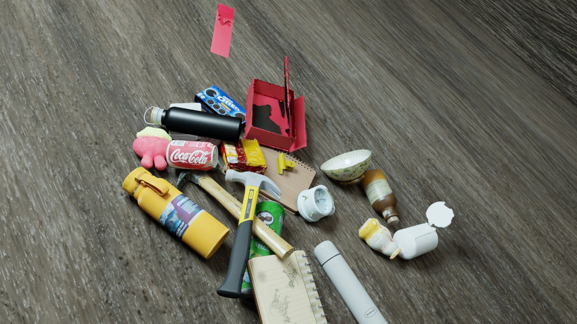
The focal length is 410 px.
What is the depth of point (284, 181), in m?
1.058
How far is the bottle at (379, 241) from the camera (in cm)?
103.1
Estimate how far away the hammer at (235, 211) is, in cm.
88.8
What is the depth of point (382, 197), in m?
1.092
